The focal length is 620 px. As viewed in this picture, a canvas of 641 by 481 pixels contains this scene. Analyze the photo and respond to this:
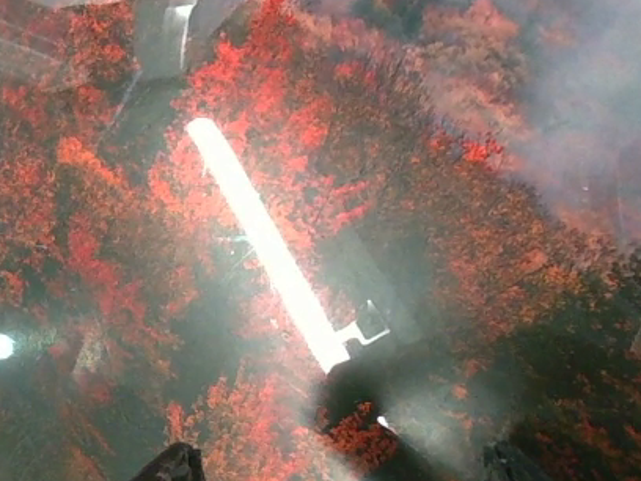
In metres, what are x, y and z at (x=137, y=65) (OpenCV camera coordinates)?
(-0.035, -0.034, 0.119)

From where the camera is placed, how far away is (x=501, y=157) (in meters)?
0.088

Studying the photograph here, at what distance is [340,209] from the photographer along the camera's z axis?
10.0 cm

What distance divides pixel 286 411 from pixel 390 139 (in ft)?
0.164

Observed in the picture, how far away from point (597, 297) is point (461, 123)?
3.1cm

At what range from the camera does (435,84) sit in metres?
0.092

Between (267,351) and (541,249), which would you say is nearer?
(541,249)

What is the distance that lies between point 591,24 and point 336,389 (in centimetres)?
6.7

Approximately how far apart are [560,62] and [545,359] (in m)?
0.041

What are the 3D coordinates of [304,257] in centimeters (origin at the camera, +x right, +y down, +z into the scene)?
(-0.3, 0.3, 10.4)

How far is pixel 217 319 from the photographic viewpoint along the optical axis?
0.373 feet

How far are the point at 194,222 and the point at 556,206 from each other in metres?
0.064

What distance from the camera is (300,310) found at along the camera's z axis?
0.105 m

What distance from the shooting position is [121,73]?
0.121 metres

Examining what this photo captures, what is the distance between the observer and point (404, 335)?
0.097 meters

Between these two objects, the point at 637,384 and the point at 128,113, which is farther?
the point at 128,113

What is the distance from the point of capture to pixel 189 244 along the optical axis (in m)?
0.116

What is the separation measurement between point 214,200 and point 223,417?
0.132ft

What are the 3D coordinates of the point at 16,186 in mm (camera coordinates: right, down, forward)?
(-68, -12, 138)

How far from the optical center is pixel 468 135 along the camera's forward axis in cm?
9.0

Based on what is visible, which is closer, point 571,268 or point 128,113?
point 571,268
